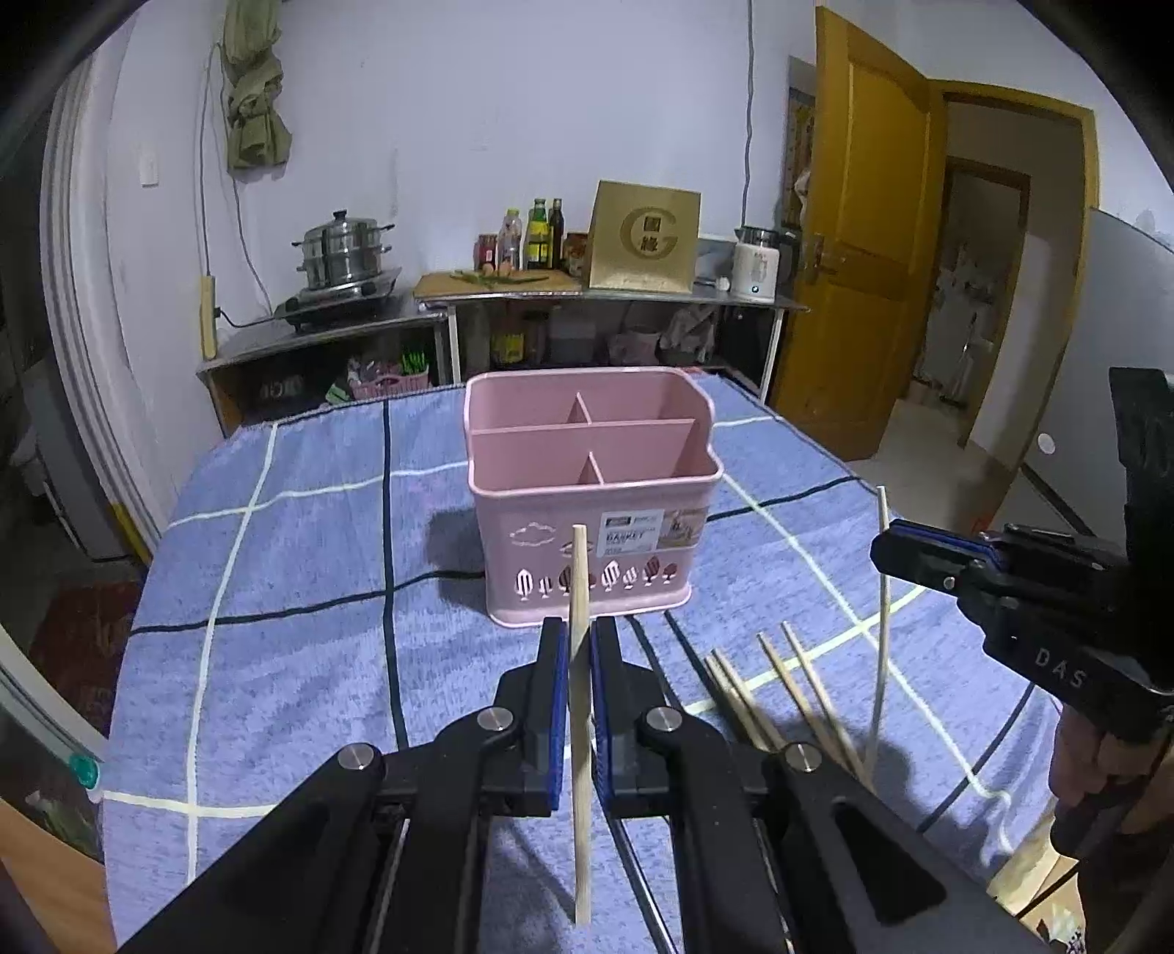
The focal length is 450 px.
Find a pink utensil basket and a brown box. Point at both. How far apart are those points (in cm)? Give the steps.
Pink utensil basket: at (591, 507), depth ~ 24.8 cm
Brown box: at (646, 239), depth ~ 103.2 cm
Difference across the image ~ 74.5 cm
Depth difference = 103.2 - 24.8 = 78.4 cm
Straight-line distance = sqrt(difference across the image**2 + depth difference**2) = sqrt(74.5**2 + 78.4**2) = 108.2 cm
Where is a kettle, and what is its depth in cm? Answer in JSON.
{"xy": [756, 265], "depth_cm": 112.8}
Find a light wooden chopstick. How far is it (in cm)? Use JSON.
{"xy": [580, 588], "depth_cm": 13.0}
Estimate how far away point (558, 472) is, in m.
0.281
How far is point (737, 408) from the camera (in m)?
0.582
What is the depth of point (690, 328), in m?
1.515
